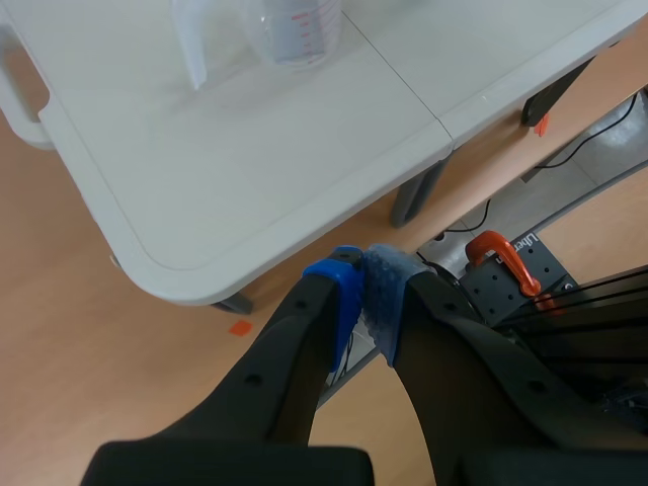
Prompt: Give a pixel on an orange clamp, and its distance along the optical axis in mm.
Response: (515, 264), 483 mm

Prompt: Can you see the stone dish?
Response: No.

